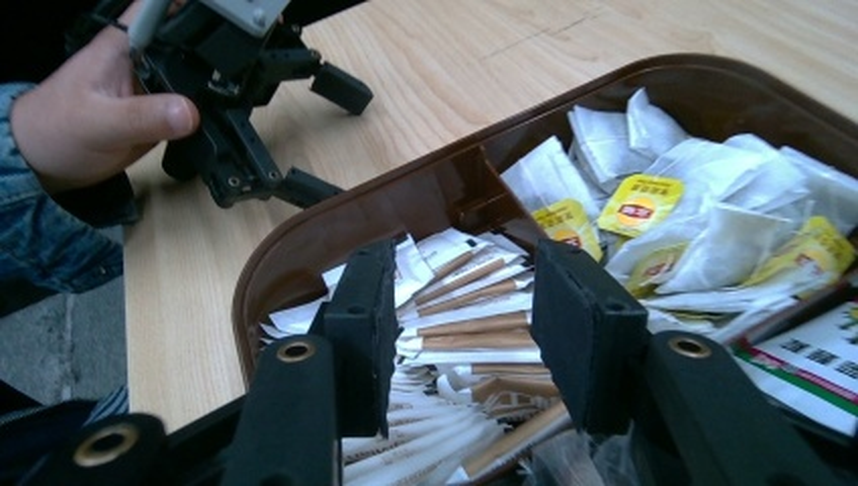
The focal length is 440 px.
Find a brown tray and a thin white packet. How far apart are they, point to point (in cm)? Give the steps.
Brown tray: pixel (725, 100), depth ≈ 20.9 cm
Thin white packet: pixel (656, 134), depth ≈ 21.2 cm
Difference in the image plane ≈ 3.6 cm
Depth difference = 21.2 - 20.9 = 0.3 cm
Straight-line distance = √(difference in the image plane² + depth difference²) = √(3.6² + 0.3²) = 3.6 cm
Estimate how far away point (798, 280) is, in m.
0.153
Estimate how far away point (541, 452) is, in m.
0.135
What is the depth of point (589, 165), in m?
0.207
